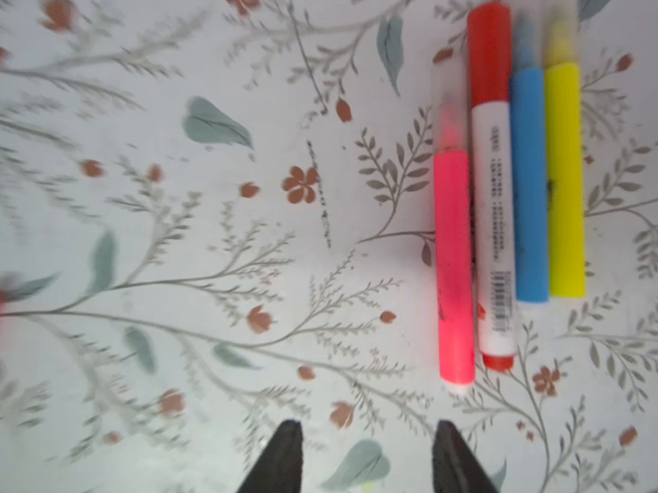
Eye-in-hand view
A cursor meant for the yellow pen at (x=567, y=261) was placed on the pink pen at (x=452, y=214) by mistake. Which direction, as seen in this photo, corrects it: right or left?
right
Would you agree or disagree with calling it a mistake to say the blue pen at (x=529, y=76) is left of the gripper from the camera's view?
agree
